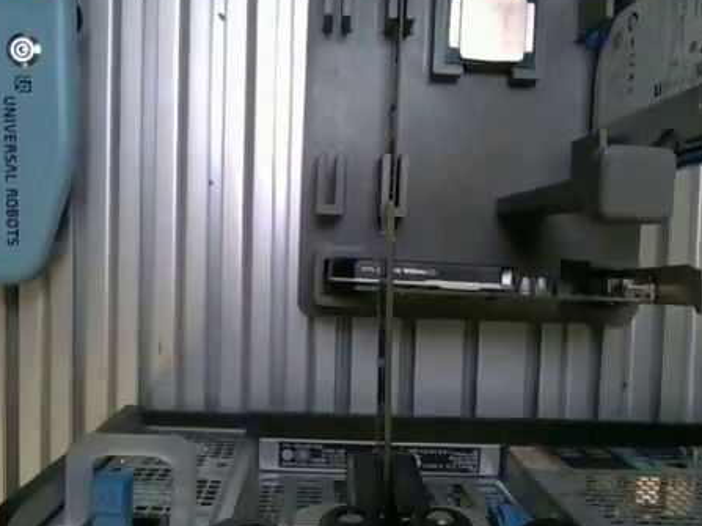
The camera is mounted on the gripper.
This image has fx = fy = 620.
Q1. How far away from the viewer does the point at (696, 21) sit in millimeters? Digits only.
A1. 288

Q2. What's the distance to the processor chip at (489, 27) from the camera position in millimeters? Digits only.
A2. 367

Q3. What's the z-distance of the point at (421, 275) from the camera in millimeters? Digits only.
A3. 306

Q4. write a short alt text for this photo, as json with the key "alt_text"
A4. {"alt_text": "view from above of a dark grey holder with computer parts on a ridged metal surface, with an open metal case along the bottom"}

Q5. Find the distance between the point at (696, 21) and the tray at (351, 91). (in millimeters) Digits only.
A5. 180

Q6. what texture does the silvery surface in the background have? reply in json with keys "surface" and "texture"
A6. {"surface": "silvery metal background", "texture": "long parallel ridges and grooves"}

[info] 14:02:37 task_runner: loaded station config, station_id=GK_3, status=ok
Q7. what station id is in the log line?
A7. it's GK_3

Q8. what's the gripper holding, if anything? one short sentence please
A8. it looks like it's holding a thin, flat piece seen edge-on.

